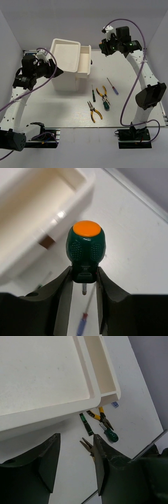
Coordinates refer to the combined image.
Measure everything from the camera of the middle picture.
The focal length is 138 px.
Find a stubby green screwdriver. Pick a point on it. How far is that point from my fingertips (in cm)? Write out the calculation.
Where the fingertips would meet: at (85, 269), depth ≈ 14.9 cm
Stubby green screwdriver: at (84, 247), depth ≈ 10.7 cm
Forward = object depth - fingertip depth = 10.7 - 14.9 = -4.2 cm
Right of the fingertips ≈ 0.1 cm
Down from the fingertips ≈ -2.2 cm
Total distance = sqrt(forward^2 + right^2 + down^2) = sqrt((-4.2)^2 + 0.1^2 + (-2.2)^2) = 4.7 cm
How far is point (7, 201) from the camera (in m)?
0.23
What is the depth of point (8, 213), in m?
0.25
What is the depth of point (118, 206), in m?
0.45
